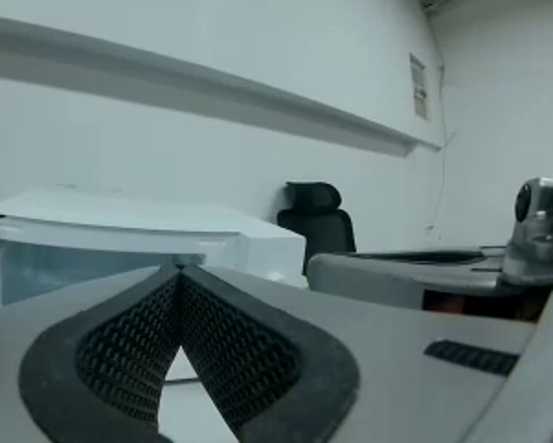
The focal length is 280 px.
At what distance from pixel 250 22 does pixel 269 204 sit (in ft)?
2.864

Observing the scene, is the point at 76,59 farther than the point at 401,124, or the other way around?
the point at 401,124

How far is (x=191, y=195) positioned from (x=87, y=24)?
0.773m

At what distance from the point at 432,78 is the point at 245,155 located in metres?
2.549

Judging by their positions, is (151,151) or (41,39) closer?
(41,39)

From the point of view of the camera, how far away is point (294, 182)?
1473mm

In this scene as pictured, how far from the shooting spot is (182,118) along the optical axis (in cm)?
101.0

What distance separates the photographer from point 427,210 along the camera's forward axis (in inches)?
115.58

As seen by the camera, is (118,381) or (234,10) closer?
(118,381)

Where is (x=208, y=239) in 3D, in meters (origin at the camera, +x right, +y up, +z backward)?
(-0.091, -0.028, -0.387)

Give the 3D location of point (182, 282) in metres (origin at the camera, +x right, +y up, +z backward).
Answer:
(-0.035, -0.025, -0.109)

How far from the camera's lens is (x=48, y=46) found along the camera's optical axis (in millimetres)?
579

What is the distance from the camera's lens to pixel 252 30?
1.007 meters

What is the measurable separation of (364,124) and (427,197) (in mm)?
1466

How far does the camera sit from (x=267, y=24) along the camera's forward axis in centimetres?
105.9

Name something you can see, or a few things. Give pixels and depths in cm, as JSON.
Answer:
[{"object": "open microwave", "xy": [125, 238], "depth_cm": 32.3}]

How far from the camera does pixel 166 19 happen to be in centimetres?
73.4

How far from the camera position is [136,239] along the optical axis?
0.332 meters
